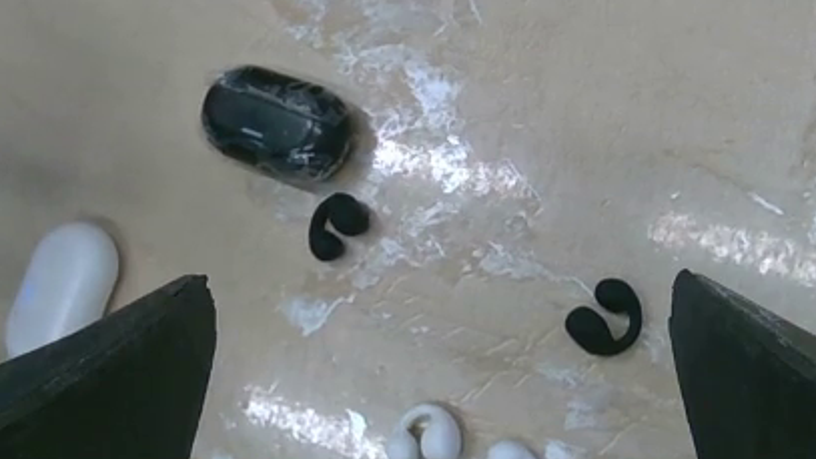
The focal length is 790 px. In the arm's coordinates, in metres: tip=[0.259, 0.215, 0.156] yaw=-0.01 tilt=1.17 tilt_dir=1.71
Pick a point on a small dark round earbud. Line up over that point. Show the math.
Small dark round earbud: pixel (588, 329)
Spot straight below the gripper: (574, 344)
Error right in the image ≈ 0.005 m
Error up in the image ≈ 0.005 m
Image right, in the arm's axes = (cos(yaw), sin(yaw)) = (cos(-0.01), sin(-0.01)) = (1.000, -0.010)
Image up, in the arm's axes = (-sin(yaw), cos(yaw)) = (0.010, 1.000)
Move = error right × image right + error up × image up = 0.005 × (1.000, -0.010) + 0.005 × (0.010, 1.000) = (0.005, 0.005) m
Goal = tip + move = (0.259, 0.215) + (0.005, 0.005) = (0.264, 0.220) m
Distance to move = √(0.005² + 0.005²) = 0.007 m
Lined up before the move (within 0.02 m)? 0.007 < 0.02, so yes
